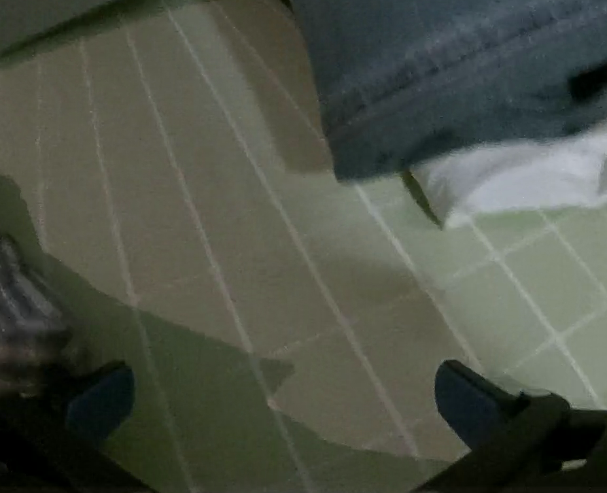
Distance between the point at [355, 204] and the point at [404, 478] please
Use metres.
0.120
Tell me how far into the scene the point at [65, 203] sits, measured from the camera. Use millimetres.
227
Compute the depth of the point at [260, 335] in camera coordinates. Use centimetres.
18.2
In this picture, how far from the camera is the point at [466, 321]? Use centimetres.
18.2
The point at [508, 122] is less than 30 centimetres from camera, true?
yep
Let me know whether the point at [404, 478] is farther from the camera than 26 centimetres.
nope
